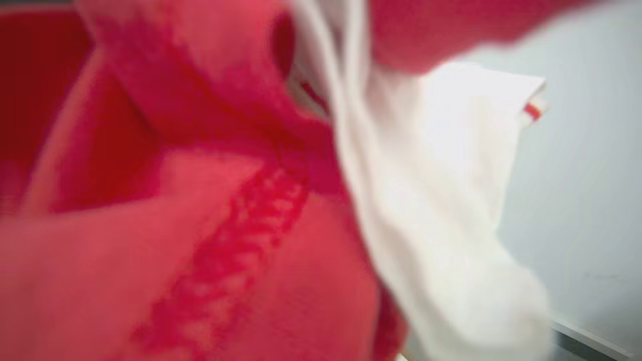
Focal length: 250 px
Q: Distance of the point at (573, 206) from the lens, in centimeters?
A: 38.3 centimeters.
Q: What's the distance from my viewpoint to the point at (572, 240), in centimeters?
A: 40.5 centimeters.
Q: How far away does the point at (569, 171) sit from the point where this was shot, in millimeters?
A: 366 millimeters.
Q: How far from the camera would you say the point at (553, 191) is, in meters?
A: 0.394 meters.
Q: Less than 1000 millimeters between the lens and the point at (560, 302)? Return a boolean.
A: True
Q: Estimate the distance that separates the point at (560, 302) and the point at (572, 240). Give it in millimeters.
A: 150 millimeters.
